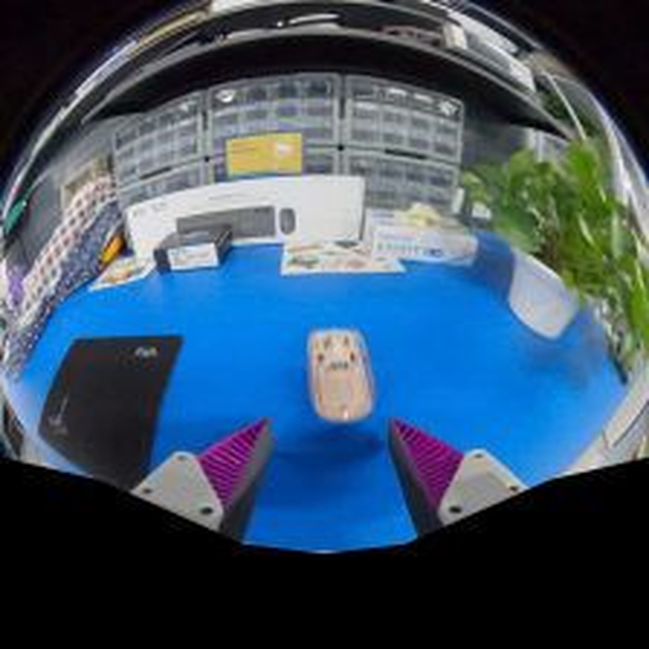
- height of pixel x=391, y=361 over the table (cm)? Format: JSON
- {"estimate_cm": 0.0}
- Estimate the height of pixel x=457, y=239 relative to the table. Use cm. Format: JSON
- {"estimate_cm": 5.5}
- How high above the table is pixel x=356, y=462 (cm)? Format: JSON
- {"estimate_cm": 0.0}
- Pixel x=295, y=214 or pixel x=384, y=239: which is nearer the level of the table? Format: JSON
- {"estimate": "pixel x=384, y=239"}
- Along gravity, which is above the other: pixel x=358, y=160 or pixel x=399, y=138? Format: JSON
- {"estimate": "pixel x=399, y=138"}
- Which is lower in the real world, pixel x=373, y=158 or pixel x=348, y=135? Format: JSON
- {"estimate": "pixel x=373, y=158"}
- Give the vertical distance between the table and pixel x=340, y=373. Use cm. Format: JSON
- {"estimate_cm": 1.7}
